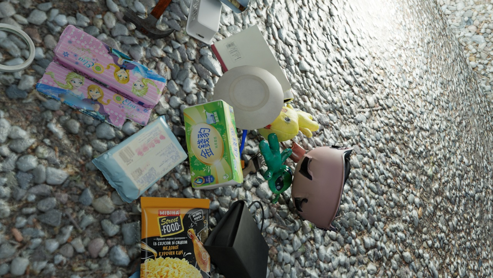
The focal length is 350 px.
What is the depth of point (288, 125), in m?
0.95
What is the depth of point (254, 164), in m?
0.91
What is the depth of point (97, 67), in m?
0.73
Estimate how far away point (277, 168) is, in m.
0.91
